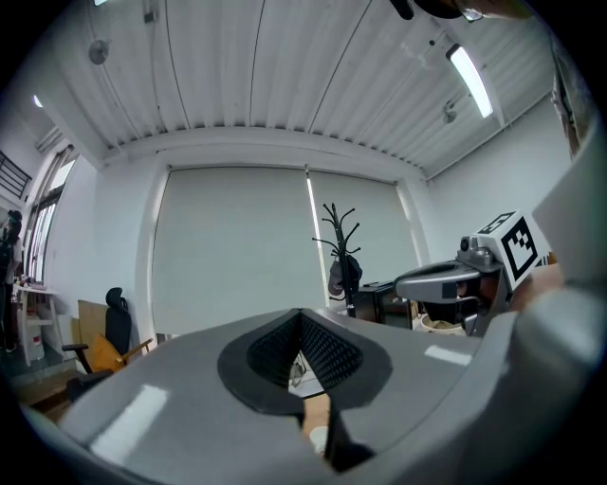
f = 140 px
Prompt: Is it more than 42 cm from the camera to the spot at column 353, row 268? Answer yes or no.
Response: yes

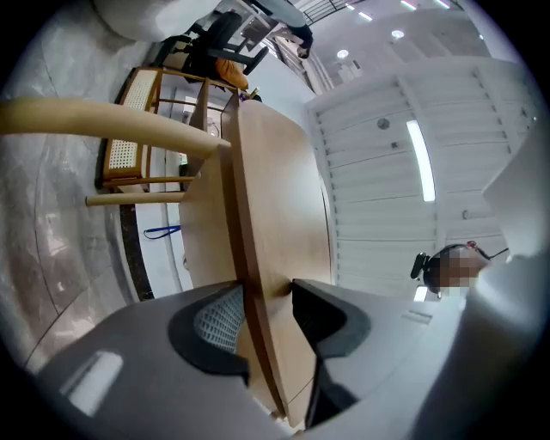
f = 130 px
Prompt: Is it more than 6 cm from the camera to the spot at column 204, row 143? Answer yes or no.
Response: yes

